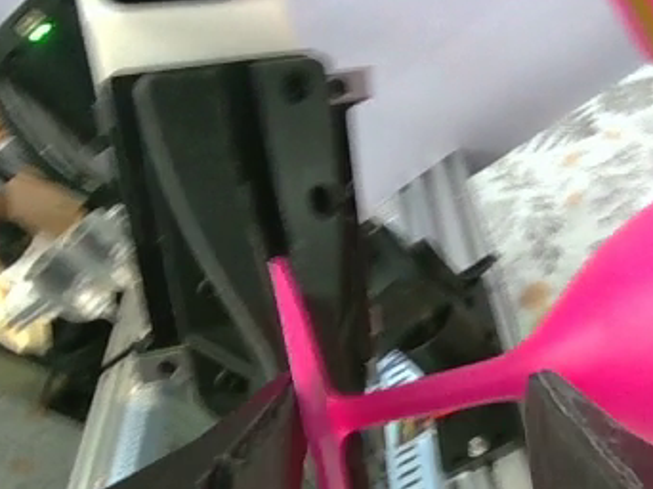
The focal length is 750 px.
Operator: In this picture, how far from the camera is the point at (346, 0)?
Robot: 74.2 centimetres.
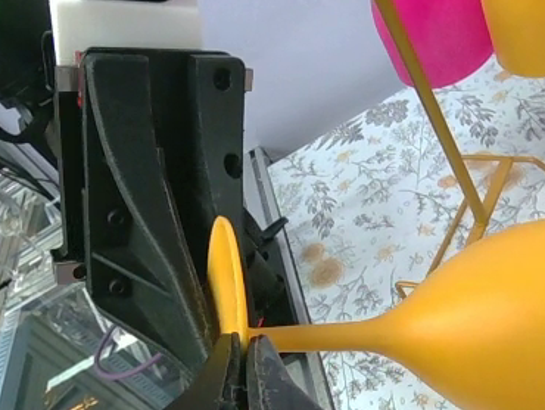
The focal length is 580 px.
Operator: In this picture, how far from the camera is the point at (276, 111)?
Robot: 86.1 centimetres.
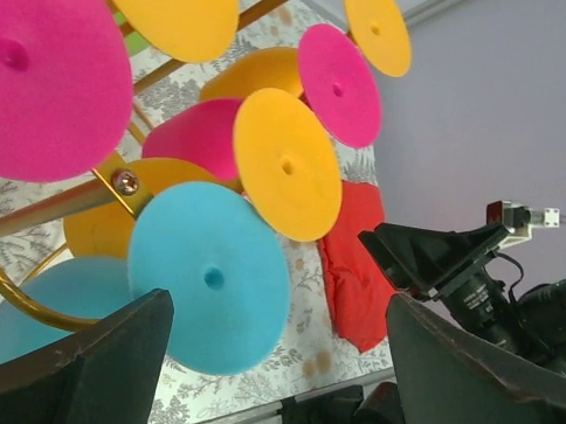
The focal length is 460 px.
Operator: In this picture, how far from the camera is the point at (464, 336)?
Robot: 10.2 centimetres.
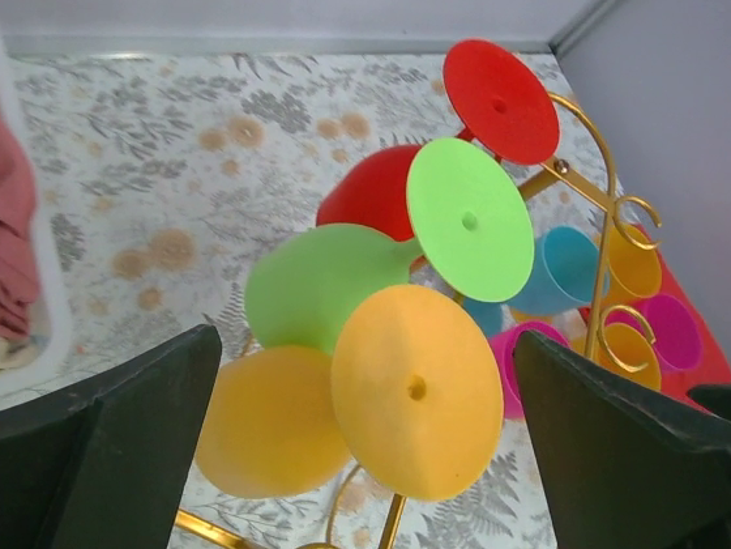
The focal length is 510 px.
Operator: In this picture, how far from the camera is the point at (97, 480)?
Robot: 8.4 centimetres.
